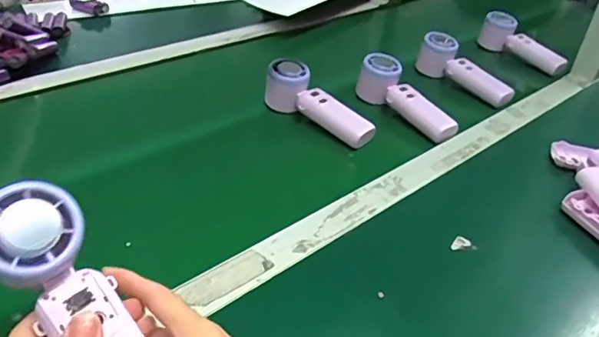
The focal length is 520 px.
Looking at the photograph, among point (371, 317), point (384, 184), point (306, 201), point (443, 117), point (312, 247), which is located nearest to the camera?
point (371, 317)

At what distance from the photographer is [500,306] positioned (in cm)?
46.9

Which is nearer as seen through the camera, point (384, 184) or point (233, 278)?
point (233, 278)

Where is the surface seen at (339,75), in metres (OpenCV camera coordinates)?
(0.086, -0.202, 1.130)

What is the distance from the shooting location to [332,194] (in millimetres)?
811

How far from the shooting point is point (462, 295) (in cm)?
47.6

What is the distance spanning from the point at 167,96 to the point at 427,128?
0.486 m

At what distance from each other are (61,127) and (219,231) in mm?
333

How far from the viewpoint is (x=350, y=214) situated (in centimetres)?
53.8

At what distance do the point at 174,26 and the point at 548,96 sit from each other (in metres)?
0.664

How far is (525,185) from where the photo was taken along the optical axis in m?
0.584

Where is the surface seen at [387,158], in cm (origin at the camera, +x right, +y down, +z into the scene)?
(12.3, -1.5, 72.5)

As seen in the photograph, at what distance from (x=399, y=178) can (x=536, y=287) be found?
180 mm

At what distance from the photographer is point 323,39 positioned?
1.108 meters

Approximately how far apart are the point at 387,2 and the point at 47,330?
967 millimetres

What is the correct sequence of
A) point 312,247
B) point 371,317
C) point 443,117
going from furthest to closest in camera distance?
1. point 443,117
2. point 312,247
3. point 371,317

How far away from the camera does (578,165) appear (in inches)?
24.46

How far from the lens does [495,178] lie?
571 millimetres

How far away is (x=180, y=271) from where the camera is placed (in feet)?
3.010

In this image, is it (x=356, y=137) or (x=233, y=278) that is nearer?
(x=233, y=278)

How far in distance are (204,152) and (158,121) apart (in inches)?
4.10

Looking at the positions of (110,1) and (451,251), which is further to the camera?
(110,1)

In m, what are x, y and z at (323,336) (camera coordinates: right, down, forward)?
(0.020, 0.136, 0.420)
